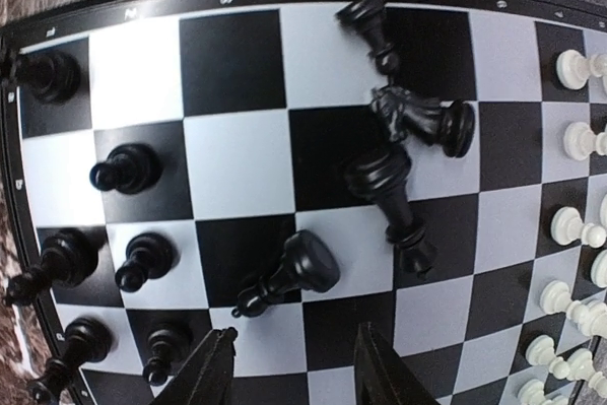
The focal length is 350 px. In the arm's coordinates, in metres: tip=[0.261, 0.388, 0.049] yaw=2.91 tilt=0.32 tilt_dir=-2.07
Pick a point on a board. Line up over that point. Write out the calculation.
Board: pixel (245, 84)
Spot straight below the gripper: (289, 314)
Error right in the picture ≈ -0.013 m
Error up in the picture ≈ 0.075 m
Picture right, in the arm's axes = (cos(yaw), sin(yaw)) = (cos(2.91), sin(2.91)) = (-0.973, 0.230)
Picture up, in the arm's axes = (-sin(yaw), cos(yaw)) = (-0.230, -0.973)
Move = error right · picture right + error up · picture up = -0.013 · (-0.973, 0.230) + 0.075 · (-0.230, -0.973) = (-0.005, -0.076) m
New position = tip + move = (0.261, 0.388) + (-0.005, -0.076) = (0.256, 0.312) m
Length of the move = √((-0.005)² + (-0.076)²) = 0.076 m
Lined up to begin with (within 0.02 m)? 0.076 ≥ 0.02, so no
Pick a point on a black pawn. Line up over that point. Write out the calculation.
Black pawn: pixel (308, 267)
Spot straight below the gripper: (289, 314)
Error right in the picture ≈ 0.005 m
Error up in the picture ≈ 0.024 m
Picture right, in the arm's axes = (cos(yaw), sin(yaw)) = (cos(2.91), sin(2.91)) = (-0.973, 0.230)
Picture up, in the arm's axes = (-sin(yaw), cos(yaw)) = (-0.230, -0.973)
Move = error right · picture right + error up · picture up = 0.005 · (-0.973, 0.230) + 0.024 · (-0.230, -0.973) = (-0.010, -0.022) m
New position = tip + move = (0.261, 0.388) + (-0.010, -0.022) = (0.251, 0.366) m
Length of the move = √((-0.010)² + (-0.022)²) = 0.024 m
Lined up to begin with (within 0.02 m)? 0.024 ≥ 0.02, so no
